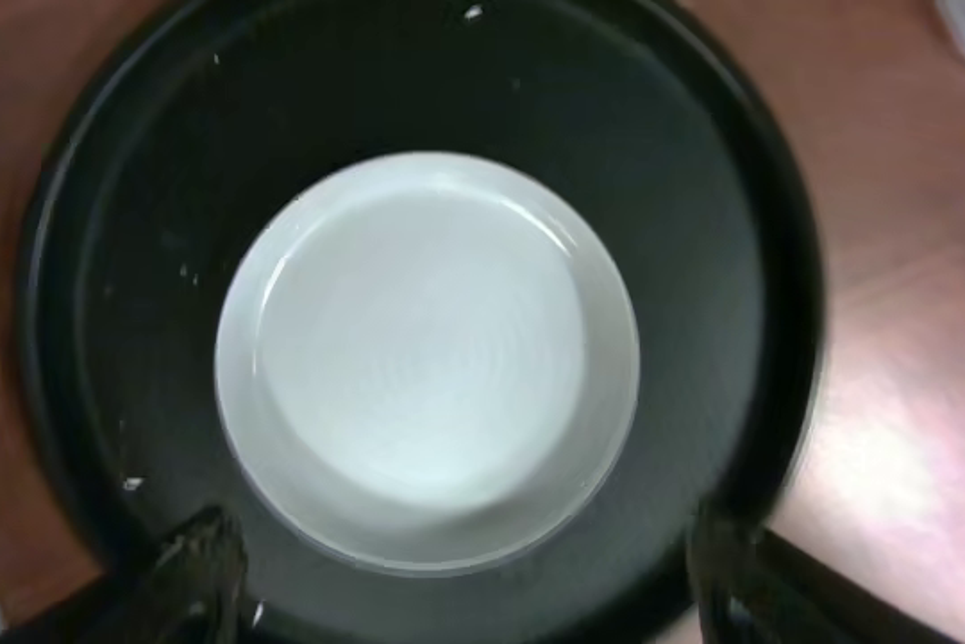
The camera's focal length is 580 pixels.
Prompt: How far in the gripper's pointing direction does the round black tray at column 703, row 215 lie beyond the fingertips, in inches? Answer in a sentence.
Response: Depth-wise, along the approach, the round black tray at column 703, row 215 lies in front of the fingers by 8.1 inches.

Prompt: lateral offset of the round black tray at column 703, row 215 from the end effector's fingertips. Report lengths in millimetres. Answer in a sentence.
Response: Relative to the jaws, the side-to-side position of the round black tray at column 703, row 215 is 113 millimetres to the right.

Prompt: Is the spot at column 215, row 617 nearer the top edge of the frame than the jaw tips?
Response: No.

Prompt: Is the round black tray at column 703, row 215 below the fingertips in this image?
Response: No.

